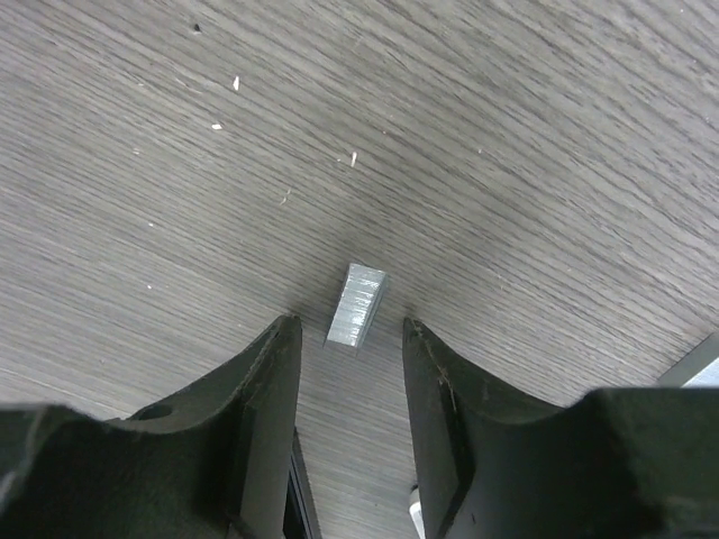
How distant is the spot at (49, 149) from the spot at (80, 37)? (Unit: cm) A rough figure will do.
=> 3 centimeters.
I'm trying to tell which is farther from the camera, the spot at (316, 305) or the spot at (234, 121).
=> The spot at (316, 305).
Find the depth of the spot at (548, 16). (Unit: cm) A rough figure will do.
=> 10 centimeters.
